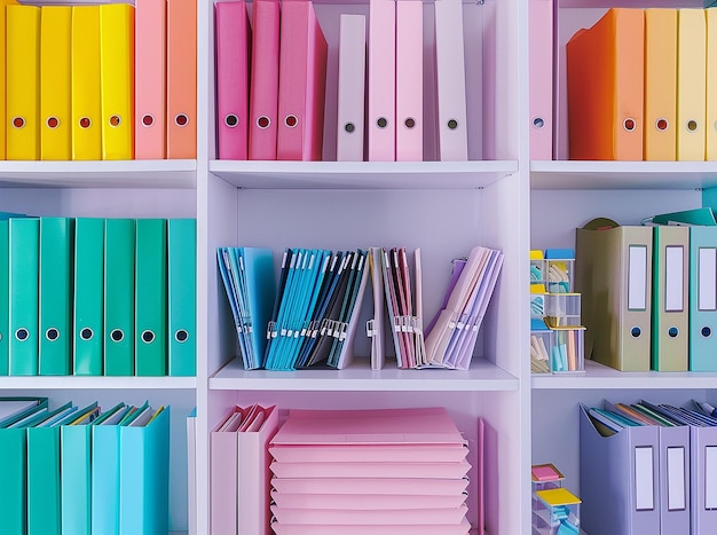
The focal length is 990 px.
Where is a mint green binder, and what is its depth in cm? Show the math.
Location: (119, 296)
Edges: (118, 375), (119, 219)
Apparent size = √((119 − 118)² + (375 − 219)²) = 156 px
Physical size ≈ 32.3 cm
Distance = focal length × physical size ÷ apparent size = 990 × 32.3 ÷ 156 = 205.0 cm
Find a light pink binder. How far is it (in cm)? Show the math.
Location: (351, 87)
Edges: (349, 160), (353, 15)
Apparent size = √((353 − 349)² + (160 − 15)²) = 145 px
Physical size ≈ 31.0 cm
Distance = focal length × physical size ÷ apparent size = 990 × 31.0 ÷ 145 = 211.7 cm
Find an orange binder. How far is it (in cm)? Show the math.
Location: (660, 84)
Edges: (660, 8), (660, 159)
Apparent size = 159 − 8 = 151 px
Physical size ≈ 31.3 cm
Distance = focal length × physical size ÷ apparent size = 990 × 31.3 ÷ 151 = 205.2 cm
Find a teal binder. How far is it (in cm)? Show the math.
Location: (56, 296)
Edges: (55, 375), (57, 218)
Apparent size = √((57 − 55)² + (375 − 218)²) = 157 px
Physical size ≈ 32.5 cm
Distance = focal length × physical size ÷ apparent size = 990 × 32.5 ÷ 157 = 204.9 cm
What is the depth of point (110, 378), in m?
2.04
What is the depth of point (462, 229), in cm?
239.3
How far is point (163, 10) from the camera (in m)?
2.04
